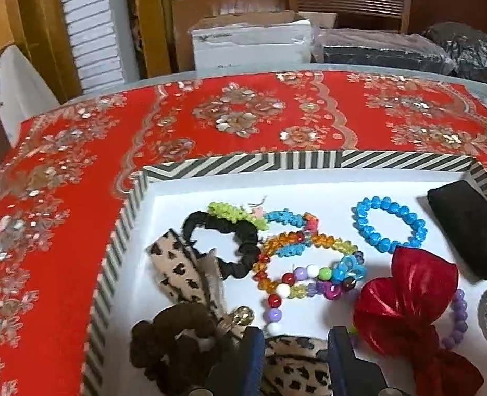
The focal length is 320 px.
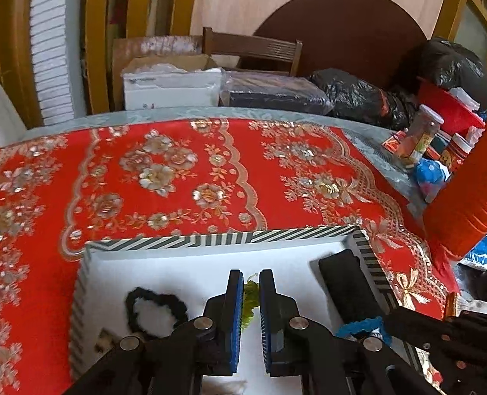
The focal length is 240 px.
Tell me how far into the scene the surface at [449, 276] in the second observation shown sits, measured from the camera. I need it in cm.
27.9
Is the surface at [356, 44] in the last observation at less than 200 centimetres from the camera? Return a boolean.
true
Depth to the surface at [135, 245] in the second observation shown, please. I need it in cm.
22.6
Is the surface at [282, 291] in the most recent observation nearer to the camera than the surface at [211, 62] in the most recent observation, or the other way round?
surface at [282, 291] in the most recent observation
